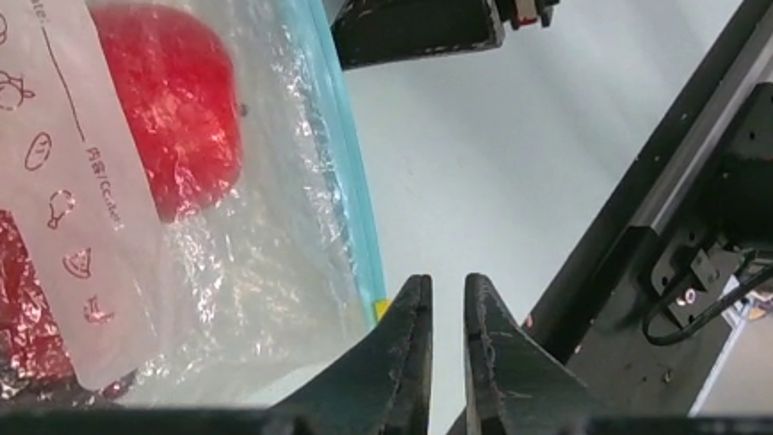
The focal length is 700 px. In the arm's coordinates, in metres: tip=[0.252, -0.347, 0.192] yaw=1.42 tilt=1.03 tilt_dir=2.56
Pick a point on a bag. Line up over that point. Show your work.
Bag: pixel (280, 230)
Going straight down, the gripper lands at: (209, 257)
Offset right in the image ≈ 0.033 m
Offset up in the image ≈ 0.012 m
Image right, in the arm's axes = (cos(yaw), sin(yaw)) = (cos(1.42), sin(1.42)) = (0.150, 0.989)
Image up, in the arm's axes = (-sin(yaw), cos(yaw)) = (-0.989, 0.150)
Move = offset right × image right + offset up × image up = 0.033 × (0.150, 0.989) + 0.012 × (-0.989, 0.150) = (-0.007, 0.034) m
Target = tip + move = (0.252, -0.347) + (-0.007, 0.034) = (0.245, -0.313) m
Length of the move = √((-0.007)² + 0.034²) = 0.035 m
Lined up already (within 0.02 m)? 0.035 ≥ 0.02, so no
